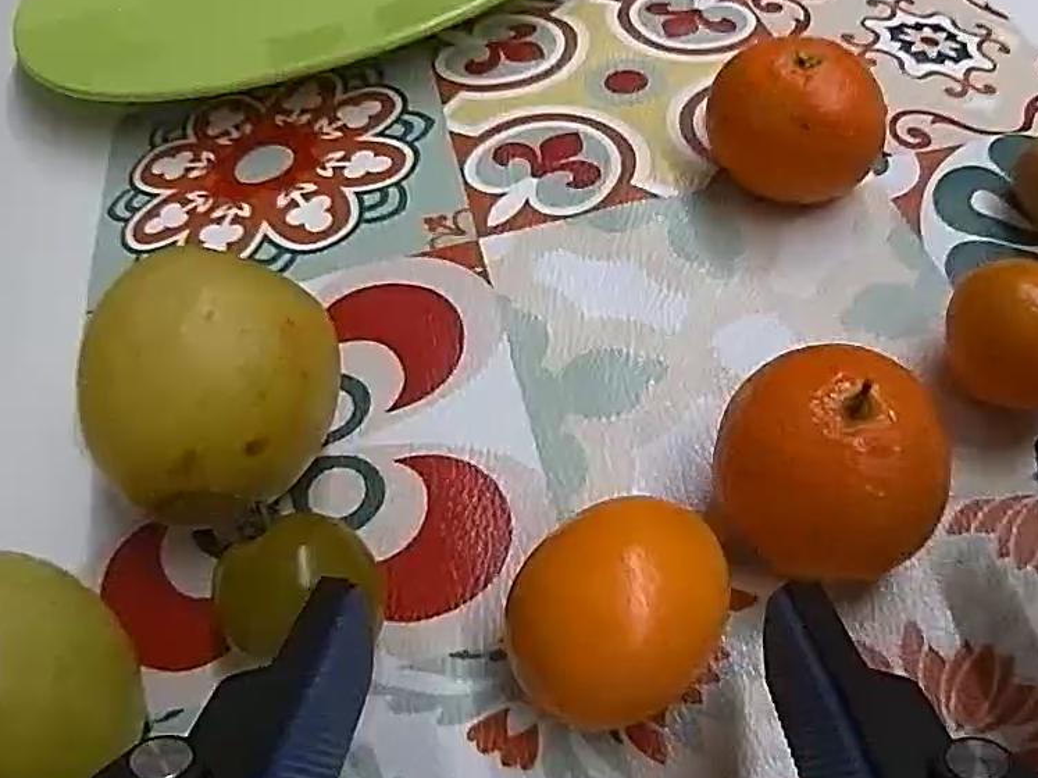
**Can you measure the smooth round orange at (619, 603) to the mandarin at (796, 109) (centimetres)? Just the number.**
11.0

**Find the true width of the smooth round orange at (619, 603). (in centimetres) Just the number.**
3.6

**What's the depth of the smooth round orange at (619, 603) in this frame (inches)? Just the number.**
4.6

